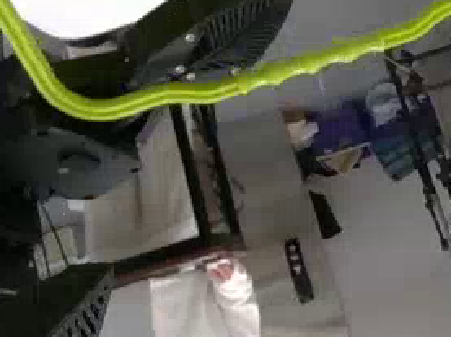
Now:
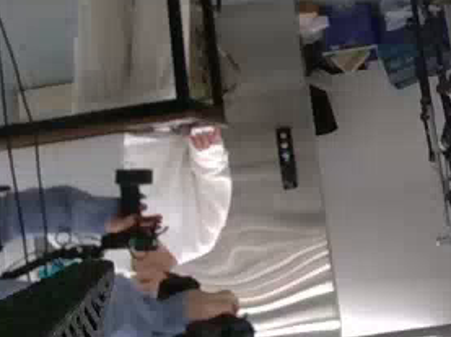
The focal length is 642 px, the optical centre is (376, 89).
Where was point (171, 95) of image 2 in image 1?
[190, 233]
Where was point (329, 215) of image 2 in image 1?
[350, 320]
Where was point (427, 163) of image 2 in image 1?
[440, 252]
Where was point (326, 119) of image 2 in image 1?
[329, 223]
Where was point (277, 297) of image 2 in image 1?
out of view
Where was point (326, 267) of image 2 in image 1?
out of view
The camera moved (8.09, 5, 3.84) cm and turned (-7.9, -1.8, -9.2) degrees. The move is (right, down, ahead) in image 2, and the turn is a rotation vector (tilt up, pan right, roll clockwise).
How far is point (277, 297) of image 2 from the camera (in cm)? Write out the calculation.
Same point in image 1: out of view, so can't triangulate
Depth ≈ 376.9 cm
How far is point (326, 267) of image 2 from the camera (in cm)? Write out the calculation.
Same point in image 1: out of view, so can't triangulate
Depth ≈ 379.2 cm
